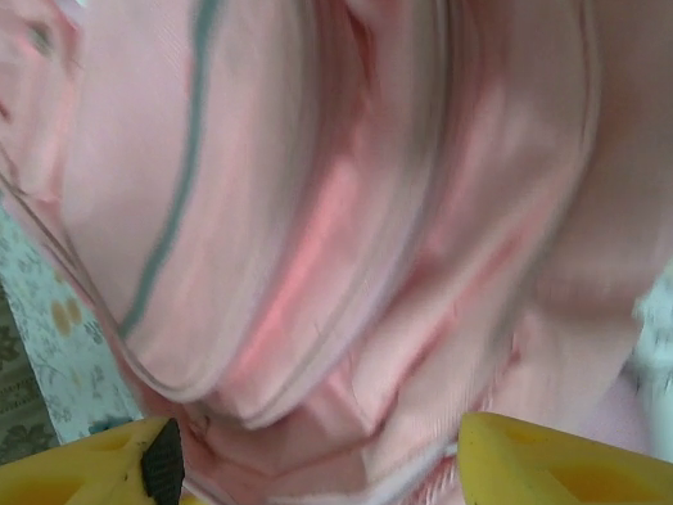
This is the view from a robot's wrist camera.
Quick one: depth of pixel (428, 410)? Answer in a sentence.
The distance between the lens and pixel (428, 410) is 137 millimeters.
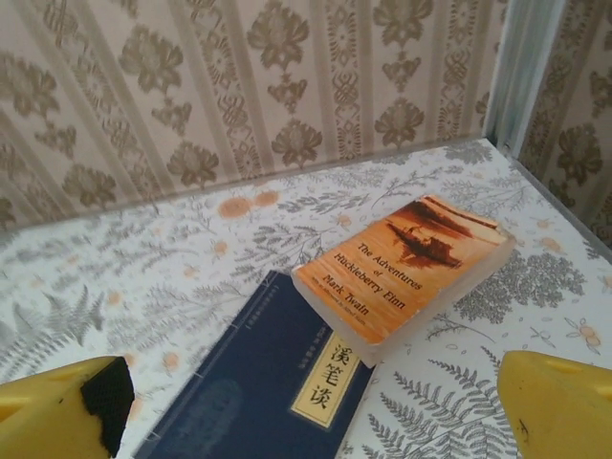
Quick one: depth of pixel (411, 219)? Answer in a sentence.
The distance between the lens and pixel (411, 219) is 373 millimeters.
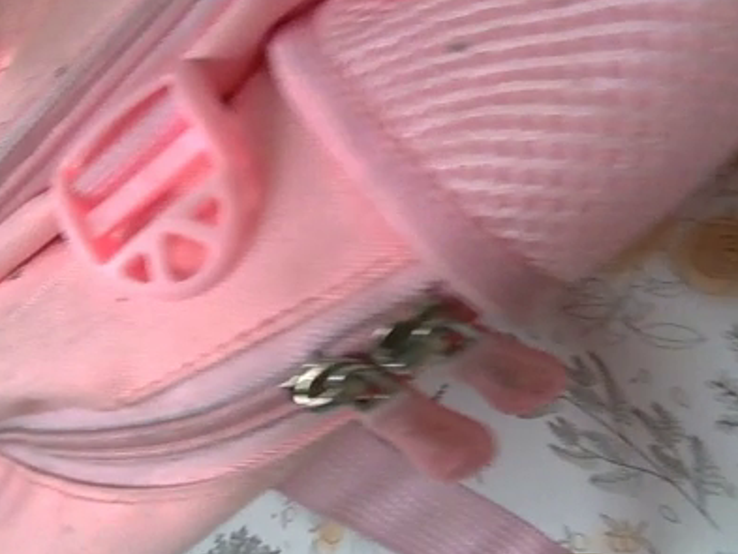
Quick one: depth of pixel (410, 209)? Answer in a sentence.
The distance between the lens and pixel (410, 209) is 103 millimeters.
